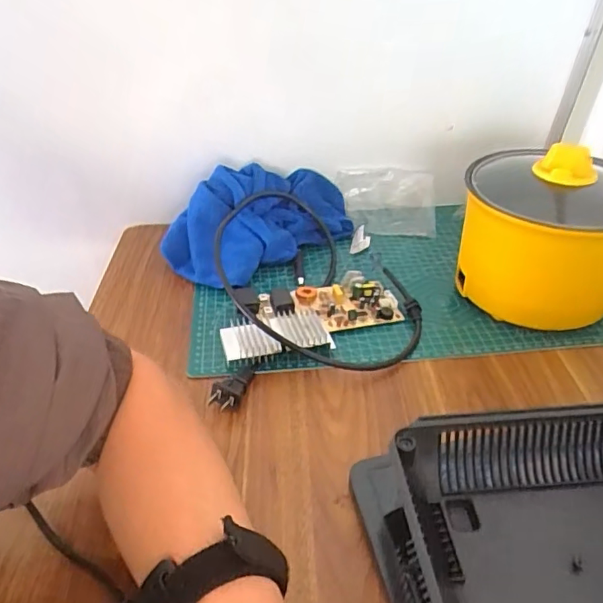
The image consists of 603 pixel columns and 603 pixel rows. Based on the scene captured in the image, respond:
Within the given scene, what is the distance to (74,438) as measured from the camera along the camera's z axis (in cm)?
27.7

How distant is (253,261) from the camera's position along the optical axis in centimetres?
59.8

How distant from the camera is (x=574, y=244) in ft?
1.457

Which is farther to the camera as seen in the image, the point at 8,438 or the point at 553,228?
the point at 553,228

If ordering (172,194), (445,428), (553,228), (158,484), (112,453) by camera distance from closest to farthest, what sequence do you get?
(158,484) → (112,453) → (445,428) → (553,228) → (172,194)

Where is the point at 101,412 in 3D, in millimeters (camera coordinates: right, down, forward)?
(-111, 62, 292)

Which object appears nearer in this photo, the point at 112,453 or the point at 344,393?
the point at 112,453

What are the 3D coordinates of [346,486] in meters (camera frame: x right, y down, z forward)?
(0.033, 0.136, 0.384)

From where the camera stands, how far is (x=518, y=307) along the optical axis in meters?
0.508

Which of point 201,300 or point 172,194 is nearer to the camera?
point 201,300

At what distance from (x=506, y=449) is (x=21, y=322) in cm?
30.8

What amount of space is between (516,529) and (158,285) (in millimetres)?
436

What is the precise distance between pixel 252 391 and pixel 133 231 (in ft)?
1.156

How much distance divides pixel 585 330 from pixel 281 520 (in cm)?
35.8

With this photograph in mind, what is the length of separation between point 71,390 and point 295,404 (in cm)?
21.8

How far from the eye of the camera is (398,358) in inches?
19.43

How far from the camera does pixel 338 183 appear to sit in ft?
2.314

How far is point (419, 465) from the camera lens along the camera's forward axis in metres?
0.343

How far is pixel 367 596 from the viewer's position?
323 mm

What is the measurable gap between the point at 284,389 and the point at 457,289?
0.230 meters

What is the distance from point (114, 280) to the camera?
0.619 metres

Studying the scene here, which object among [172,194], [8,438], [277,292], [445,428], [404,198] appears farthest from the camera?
[172,194]

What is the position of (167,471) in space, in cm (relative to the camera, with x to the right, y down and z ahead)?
(-7.0, 9.0, 27.7)
